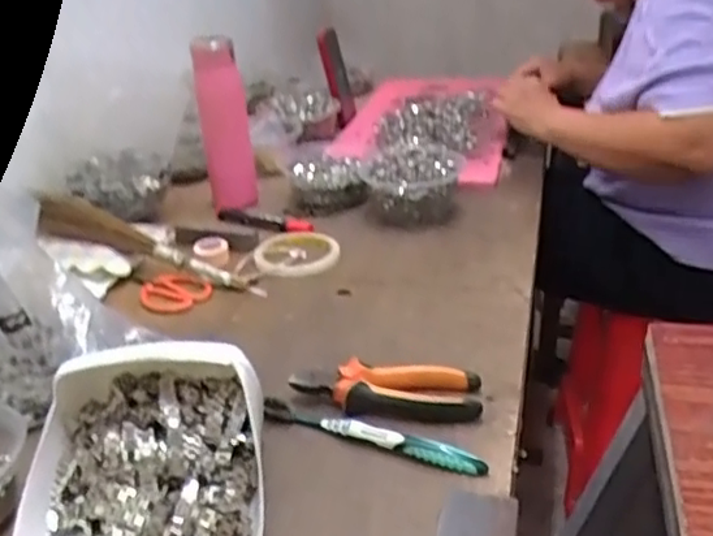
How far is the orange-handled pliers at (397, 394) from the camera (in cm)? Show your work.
Opposite edges: (287, 382), (480, 399)
Actual size across the view ≈ 15.8 cm
Size in pixels = sqrt((480 - 287)^2 + (399 - 382)^2) = 194 px
Focal length ≈ 740 px
Distance from the camera = focal length * actual size / size in pixels = 740 * 15.8 / 194 = 60.3 cm
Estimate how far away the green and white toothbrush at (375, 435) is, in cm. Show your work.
Opposite edges: (263, 404), (488, 469)
Actual size across the view ≈ 17.8 cm
Size in pixels = sqrt((488 - 263)^2 + (469 - 404)^2) = 234 px
Distance from the camera = focal length * actual size / size in pixels = 740 * 17.8 / 234 = 56.3 cm
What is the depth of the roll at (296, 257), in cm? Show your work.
Opposite edges: (252, 254), (341, 252)
Actual size across the view ≈ 10.2 cm
Size in pixels = sqrt((341 - 252)^2 + (254 - 252)^2) = 89 px
Distance from the camera = focal length * actual size / size in pixels = 740 * 10.2 / 89 = 84.8 cm
